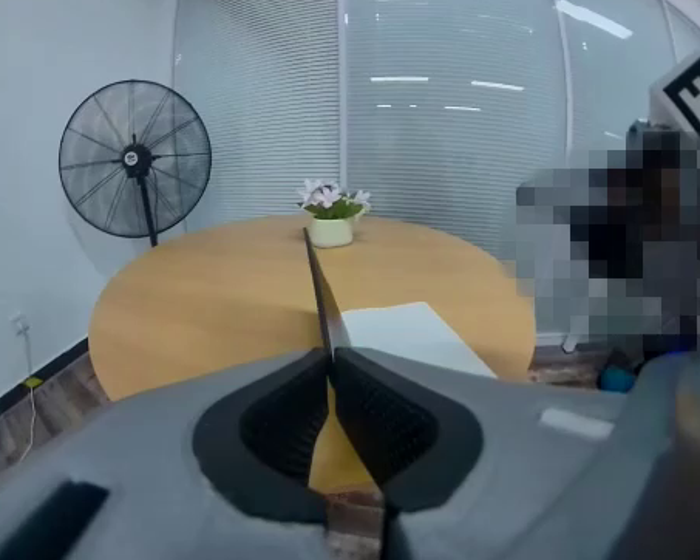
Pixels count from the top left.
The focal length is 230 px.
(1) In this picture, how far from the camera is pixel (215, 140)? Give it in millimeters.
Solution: 1005 mm
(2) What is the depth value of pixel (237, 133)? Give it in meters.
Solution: 0.979 m
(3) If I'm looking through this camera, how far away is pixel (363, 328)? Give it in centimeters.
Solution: 31.4 cm
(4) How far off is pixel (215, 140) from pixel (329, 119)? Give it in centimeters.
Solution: 66.7 cm
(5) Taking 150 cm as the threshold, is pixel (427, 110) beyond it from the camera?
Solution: No
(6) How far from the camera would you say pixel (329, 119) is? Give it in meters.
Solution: 0.904 m
